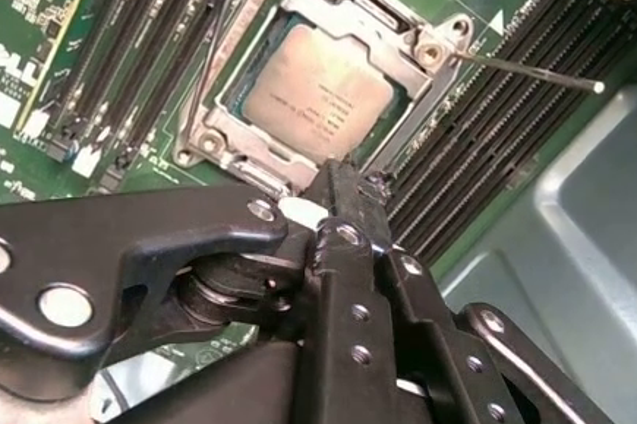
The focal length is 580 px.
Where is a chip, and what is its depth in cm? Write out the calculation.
Position in the image: (315, 97)
Endpoints: (287, 144), (356, 41)
Span in pixels = √((356 − 287)² + (144 − 41)²) = 124 px
Actual span ≈ 4.3 cm
Distance = focal length × actual span / span in pixels = 580 × 4.3 / 124 = 20.1 cm
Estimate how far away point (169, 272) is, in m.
0.096
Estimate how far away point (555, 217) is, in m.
0.212
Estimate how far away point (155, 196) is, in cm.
9.8
